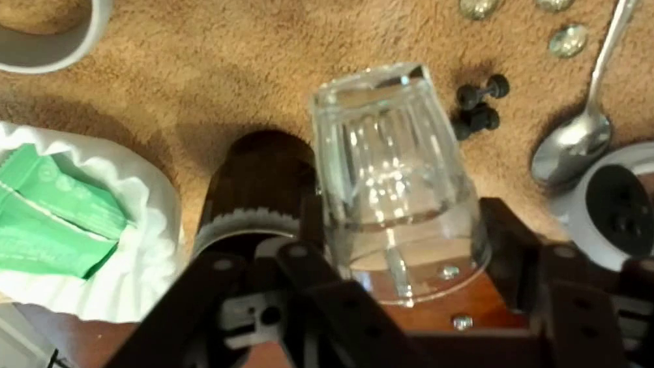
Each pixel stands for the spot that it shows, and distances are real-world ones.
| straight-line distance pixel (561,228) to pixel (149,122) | 11.1 inches |
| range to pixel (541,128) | 11.2 inches |
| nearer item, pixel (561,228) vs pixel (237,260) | Pixel (237,260) |
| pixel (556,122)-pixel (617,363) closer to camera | Pixel (617,363) |
